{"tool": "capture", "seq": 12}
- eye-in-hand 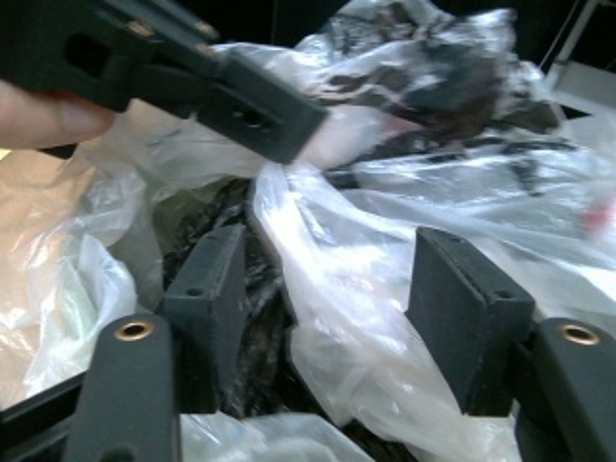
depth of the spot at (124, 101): 0.106 m
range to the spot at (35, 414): 0.060 m
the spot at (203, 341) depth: 0.071 m
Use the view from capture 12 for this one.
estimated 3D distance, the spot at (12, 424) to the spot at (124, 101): 0.078 m
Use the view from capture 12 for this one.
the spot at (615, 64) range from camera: 1.532 m
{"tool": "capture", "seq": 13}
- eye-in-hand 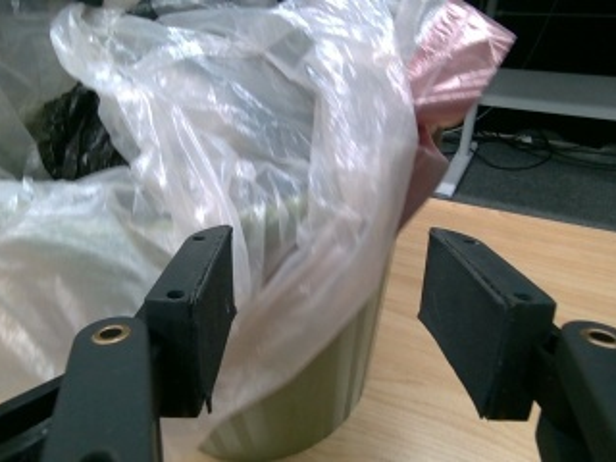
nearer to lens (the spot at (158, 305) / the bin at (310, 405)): the spot at (158, 305)
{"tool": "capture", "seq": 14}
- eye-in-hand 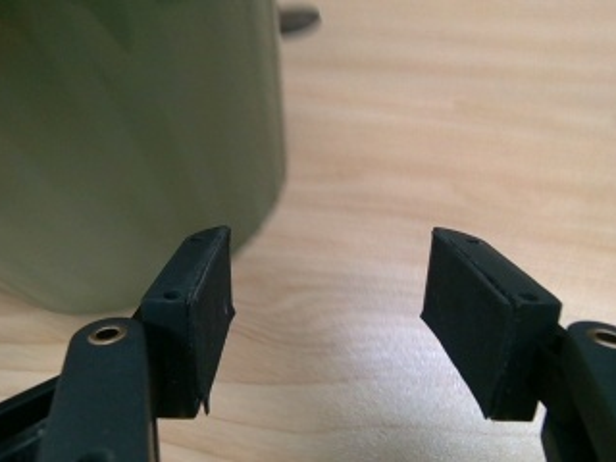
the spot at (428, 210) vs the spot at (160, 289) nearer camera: the spot at (160, 289)
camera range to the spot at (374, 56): 0.269 m
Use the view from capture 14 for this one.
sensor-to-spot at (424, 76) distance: 0.250 m
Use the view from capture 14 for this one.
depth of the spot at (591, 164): 0.197 m
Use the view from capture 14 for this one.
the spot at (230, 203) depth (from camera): 0.162 m
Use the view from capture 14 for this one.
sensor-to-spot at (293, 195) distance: 0.205 m
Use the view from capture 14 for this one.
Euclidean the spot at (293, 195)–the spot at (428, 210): 0.063 m
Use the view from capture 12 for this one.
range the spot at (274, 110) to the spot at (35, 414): 0.096 m
